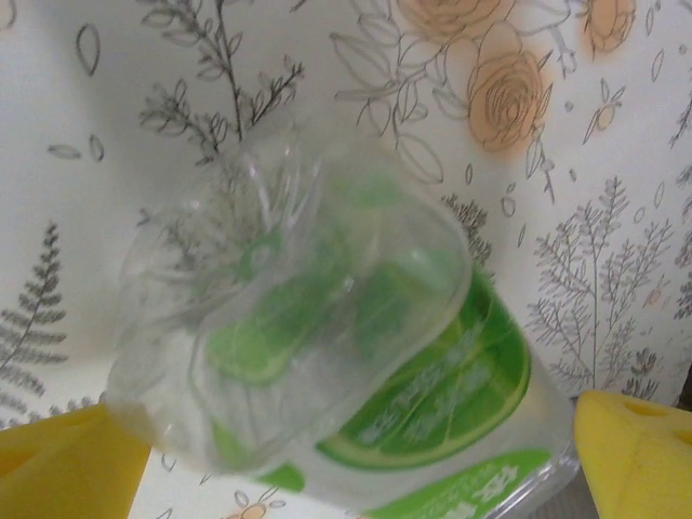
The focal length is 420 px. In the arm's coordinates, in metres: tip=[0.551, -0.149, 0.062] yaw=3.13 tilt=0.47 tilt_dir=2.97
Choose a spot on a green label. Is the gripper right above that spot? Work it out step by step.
Green label: pixel (460, 388)
Where the gripper would land: (357, 414)
Gap right in the picture ≈ 0.011 m
Gap up in the picture ≈ 0.022 m
Picture right, in the arm's axes = (cos(yaw), sin(yaw)) = (cos(3.13), sin(3.13)) = (-1.000, 0.012)
Picture up, in the arm's axes = (-sin(yaw), cos(yaw)) = (-0.012, -1.000)
Move = gap right × picture right + gap up × picture up = 0.011 × (-1.000, 0.012) + 0.022 × (-0.012, -1.000) = (-0.011, -0.022) m
Goal = tip + move = (0.551, -0.149) + (-0.011, -0.022) = (0.540, -0.171) m
Length of the move = √((-0.011)² + (-0.022)²) = 0.025 m
Lined up (within 0.02 m)? 0.025 ≥ 0.02, so no
